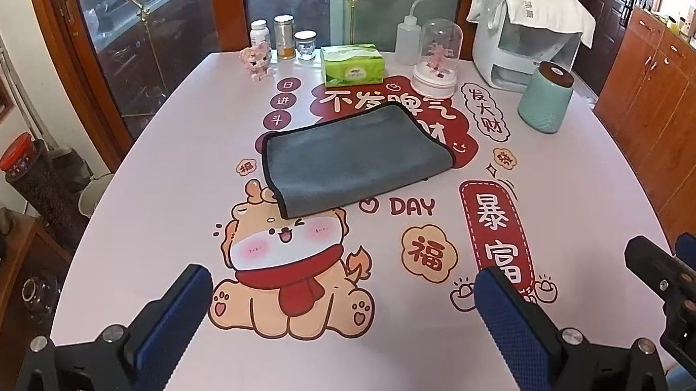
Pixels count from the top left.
The physical width of the green tissue box comes out to 5.4 in.
Between the green tissue box at [351, 65] and the mint canister at [546, 97], the distance is 16.9 in.
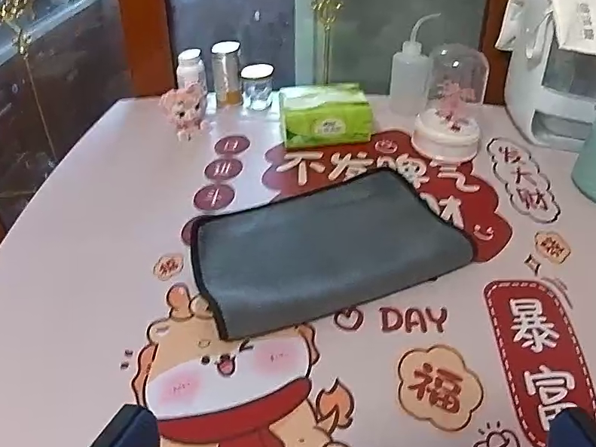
Between the squeeze bottle at [408, 68] and the grey towel at [320, 250], the distance is 16.1 in.
